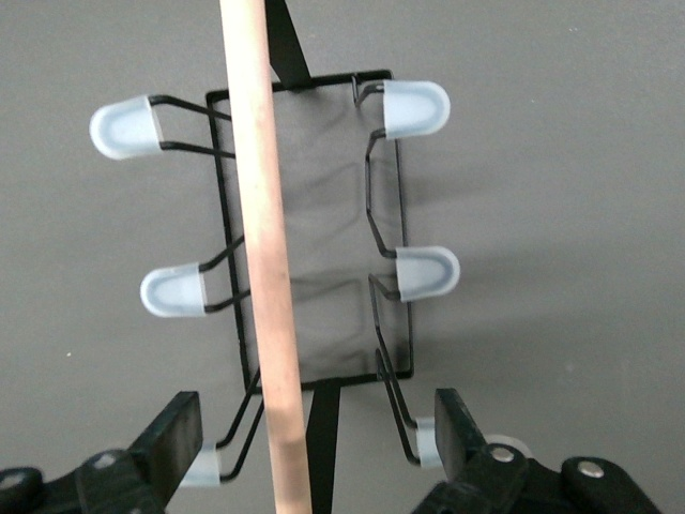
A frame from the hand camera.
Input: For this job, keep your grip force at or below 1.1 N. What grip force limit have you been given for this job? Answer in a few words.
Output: 1.1 N
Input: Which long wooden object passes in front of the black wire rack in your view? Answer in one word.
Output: rod
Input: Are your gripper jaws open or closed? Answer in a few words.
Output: They are open
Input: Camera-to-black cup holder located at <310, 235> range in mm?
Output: 309 mm.
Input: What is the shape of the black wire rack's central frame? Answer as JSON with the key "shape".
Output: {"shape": "rectangle"}
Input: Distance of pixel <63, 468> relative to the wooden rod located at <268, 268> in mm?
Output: 334 mm.
